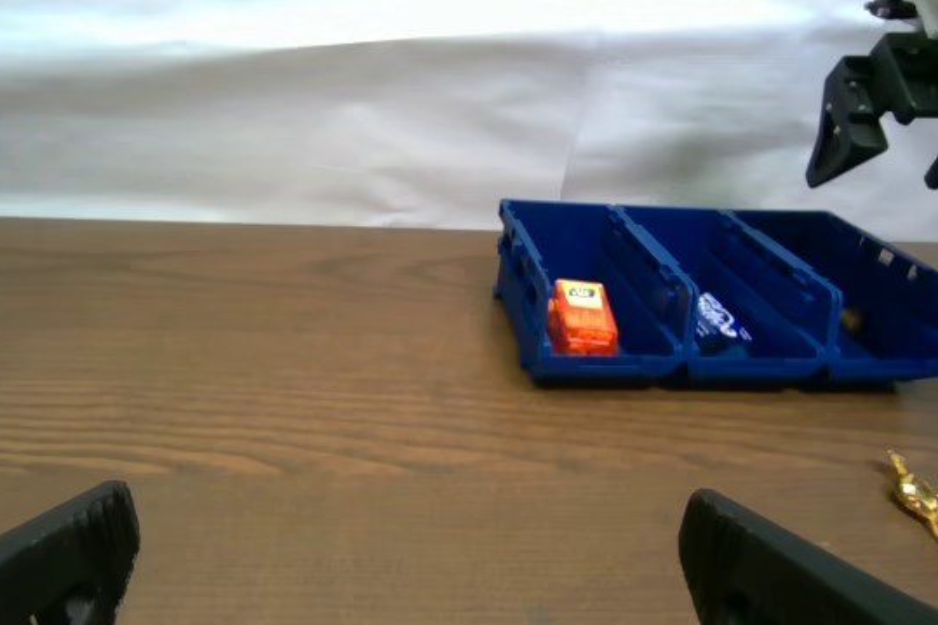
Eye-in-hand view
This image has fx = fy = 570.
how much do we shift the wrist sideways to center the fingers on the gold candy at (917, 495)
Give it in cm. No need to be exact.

Right 28 centimetres.

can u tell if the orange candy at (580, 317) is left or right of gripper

Right.

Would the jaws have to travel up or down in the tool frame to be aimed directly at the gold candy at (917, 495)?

Down.

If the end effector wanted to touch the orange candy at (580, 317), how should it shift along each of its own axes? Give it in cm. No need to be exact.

Right 11 centimetres, then down 10 centimetres, then forward 29 centimetres.

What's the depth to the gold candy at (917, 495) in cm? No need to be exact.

31 centimetres.

